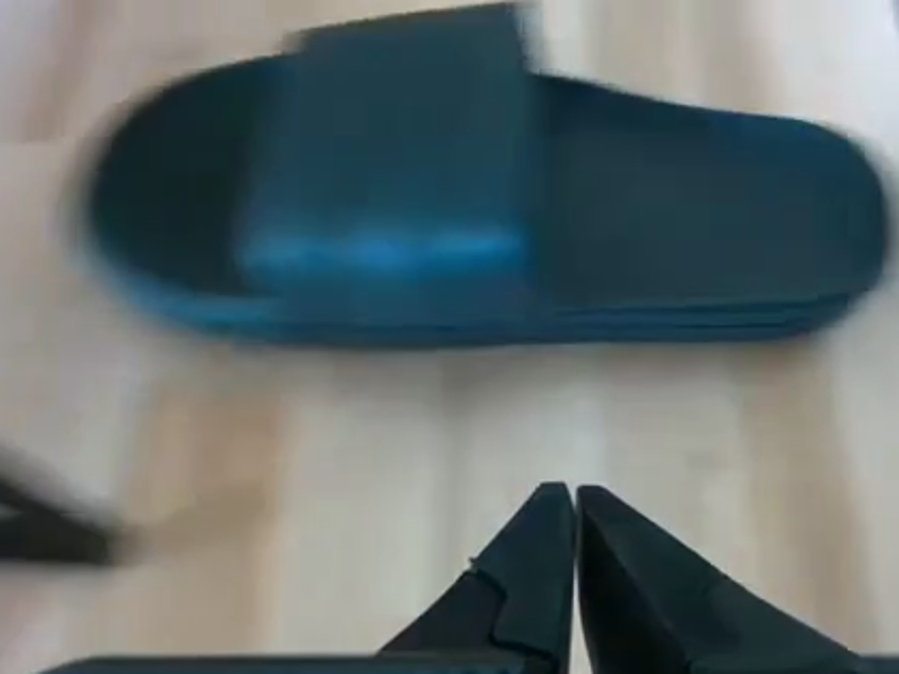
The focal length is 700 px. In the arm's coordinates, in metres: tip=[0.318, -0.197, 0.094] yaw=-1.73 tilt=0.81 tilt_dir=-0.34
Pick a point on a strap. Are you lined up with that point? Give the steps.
Strap: pixel (384, 236)
Going straight down, the gripper lands at: (491, 600)
Offset right in the picture: about -0.035 m
Offset up in the picture: about 0.071 m
Picture right, in the arm's axes = (cos(yaw), sin(yaw)) = (cos(-1.73), sin(-1.73)) = (-0.159, -0.987)
Picture up, in the arm's axes = (-sin(yaw), cos(yaw)) = (0.987, -0.159)
Move = offset right * picture right + offset up * picture up = -0.035 * (-0.159, -0.987) + 0.071 * (0.987, -0.159) = (0.076, 0.023) m
Goal = tip + move = (0.318, -0.197) + (0.076, 0.023) = (0.394, -0.174) m
Length of the move = sqrt(0.076^2 + 0.023^2) = 0.079 m
Lined up (within 0.02 m)? 0.079 >= 0.02, so no
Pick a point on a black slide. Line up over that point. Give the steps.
Black slide: pixel (373, 191)
Going straight down, the gripper lands at: (491, 600)
Offset right in the picture: about -0.038 m
Offset up in the picture: about 0.083 m
Picture right, in the arm's axes = (cos(yaw), sin(yaw)) = (cos(-1.73), sin(-1.73)) = (-0.159, -0.987)
Picture up, in the arm's axes = (-sin(yaw), cos(yaw)) = (0.987, -0.159)
Move = offset right * picture right + offset up * picture up = -0.038 * (-0.159, -0.987) + 0.083 * (0.987, -0.159) = (0.088, 0.024) m
Goal = tip + move = (0.318, -0.197) + (0.088, 0.024) = (0.406, -0.173) m
Length of the move = sqrt(0.088^2 + 0.024^2) = 0.091 m
Lined up before moving (within 0.02 m)? 0.091 >= 0.02, so no
